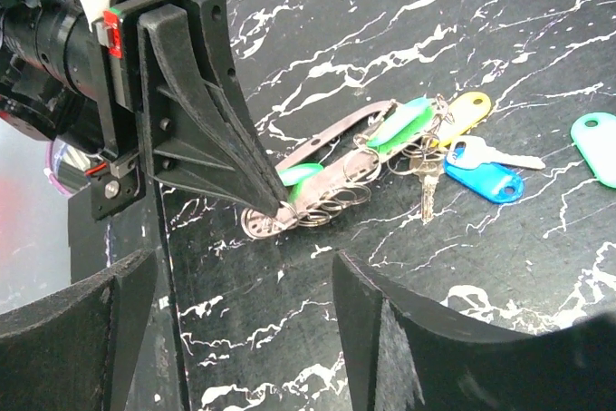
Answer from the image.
Q1. If the robot picked up the plain silver key near (428,168), which horizontal direction would it need to carry it to reach the green tag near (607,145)?
A1. Right

Q2. Would 0.05m of travel straight ahead put the fingertips short of the green tag?
A2. Yes

Q3. Horizontally in the photo, is the path from the separate green-tagged key near (409,111) to the green tag to the right or to the left?
A3. Right

Q4. Is 0.09m of forward travel too little to carry the fingertips to the point where they line up with the separate green-tagged key near (409,111)?
A4. Yes

